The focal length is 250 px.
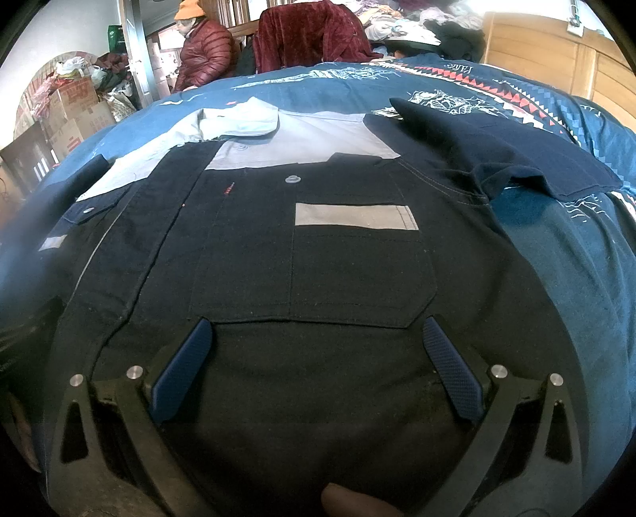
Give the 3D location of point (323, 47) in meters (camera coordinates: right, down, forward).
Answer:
(0.053, -1.137, 1.003)

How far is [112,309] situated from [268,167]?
16.6 cm

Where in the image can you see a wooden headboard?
(557, 59)

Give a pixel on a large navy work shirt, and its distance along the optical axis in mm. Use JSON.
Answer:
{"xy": [318, 271], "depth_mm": 119}

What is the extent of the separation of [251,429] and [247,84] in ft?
2.808

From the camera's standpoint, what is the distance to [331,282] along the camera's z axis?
11.4cm

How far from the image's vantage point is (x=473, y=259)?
0.114m

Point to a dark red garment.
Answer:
[310,35]

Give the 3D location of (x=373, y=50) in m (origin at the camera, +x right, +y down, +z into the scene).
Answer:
(0.353, -1.191, 1.041)

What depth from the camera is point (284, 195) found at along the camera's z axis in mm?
163

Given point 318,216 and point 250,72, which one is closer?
point 318,216

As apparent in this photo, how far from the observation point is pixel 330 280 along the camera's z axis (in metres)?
0.115

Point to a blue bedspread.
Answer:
[588, 247]

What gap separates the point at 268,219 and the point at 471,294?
0.121m

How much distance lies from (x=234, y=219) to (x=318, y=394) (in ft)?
0.374

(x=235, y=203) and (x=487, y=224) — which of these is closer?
(x=487, y=224)

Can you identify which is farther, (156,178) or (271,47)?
(271,47)

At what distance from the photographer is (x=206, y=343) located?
3.63 inches

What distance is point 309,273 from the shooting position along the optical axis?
0.389 feet

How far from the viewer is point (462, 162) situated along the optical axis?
0.163 meters

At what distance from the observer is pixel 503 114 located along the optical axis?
0.256m
